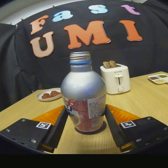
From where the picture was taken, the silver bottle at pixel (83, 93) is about 10 centimetres away.
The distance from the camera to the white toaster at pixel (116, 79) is 43 centimetres.
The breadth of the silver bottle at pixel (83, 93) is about 6 centimetres.
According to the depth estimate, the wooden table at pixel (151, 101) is 28 centimetres from the camera.
